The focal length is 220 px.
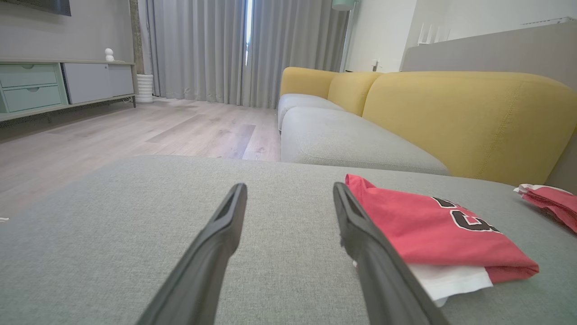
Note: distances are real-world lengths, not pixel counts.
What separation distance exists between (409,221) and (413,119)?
962 mm

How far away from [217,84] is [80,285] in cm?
380.1

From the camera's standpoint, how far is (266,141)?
75.69 inches

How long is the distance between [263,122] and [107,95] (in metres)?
1.574

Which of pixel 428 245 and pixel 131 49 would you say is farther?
pixel 131 49

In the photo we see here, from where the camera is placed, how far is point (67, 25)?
189.4 centimetres

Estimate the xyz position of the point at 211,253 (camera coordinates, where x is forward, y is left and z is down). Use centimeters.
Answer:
(6.7, 2.4, 2.5)

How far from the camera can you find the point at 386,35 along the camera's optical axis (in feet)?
6.700

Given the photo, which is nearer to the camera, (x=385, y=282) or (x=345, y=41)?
(x=385, y=282)

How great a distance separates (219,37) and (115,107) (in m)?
1.791

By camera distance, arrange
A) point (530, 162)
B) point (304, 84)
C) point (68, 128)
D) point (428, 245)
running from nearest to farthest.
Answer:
point (428, 245) < point (530, 162) < point (68, 128) < point (304, 84)

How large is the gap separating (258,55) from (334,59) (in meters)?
1.183

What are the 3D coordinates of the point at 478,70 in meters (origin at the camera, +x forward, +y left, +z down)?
(1.064, -0.955, -0.513)

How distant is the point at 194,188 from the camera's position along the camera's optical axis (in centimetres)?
34.3

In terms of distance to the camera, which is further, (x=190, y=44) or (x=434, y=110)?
(x=190, y=44)

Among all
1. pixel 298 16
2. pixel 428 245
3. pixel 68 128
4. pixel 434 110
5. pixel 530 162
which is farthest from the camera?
pixel 298 16

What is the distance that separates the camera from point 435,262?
8.70 inches

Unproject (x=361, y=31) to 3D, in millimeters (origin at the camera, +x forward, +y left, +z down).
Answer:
(2693, -912, -1753)

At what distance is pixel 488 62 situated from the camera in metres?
1.004

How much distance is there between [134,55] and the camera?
9.044 feet

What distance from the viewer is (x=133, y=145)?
1.496 metres

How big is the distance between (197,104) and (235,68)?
0.824m

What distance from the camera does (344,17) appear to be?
3224mm
